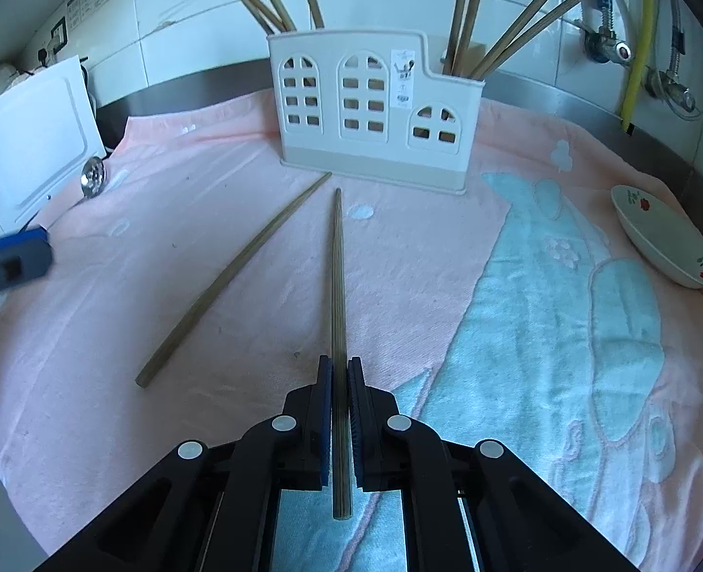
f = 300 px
For this photo, is the white utensil holder @ (371, 119) or the spot at (370, 261) closer to the camera? It's the spot at (370, 261).
Now find how far the white utensil holder @ (371, 119) is from the pink towel @ (92, 330). In m, please. The distance is about 0.273 m.
Quick one: depth of the pink towel @ (92, 330) in m? Depth: 0.148 m.
Check if the spot at (149, 84) is closer to camera than the spot at (450, 339). Answer yes or no. no
Depth reading at the spot at (321, 130) in m? Estimated at 0.254 m.
